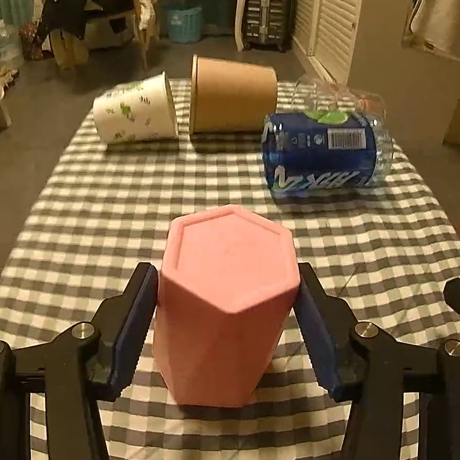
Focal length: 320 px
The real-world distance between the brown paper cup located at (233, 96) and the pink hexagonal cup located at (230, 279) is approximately 23.8 cm.
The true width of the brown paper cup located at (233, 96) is 8.6 cm.
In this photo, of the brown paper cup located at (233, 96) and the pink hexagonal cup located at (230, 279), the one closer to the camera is the pink hexagonal cup.
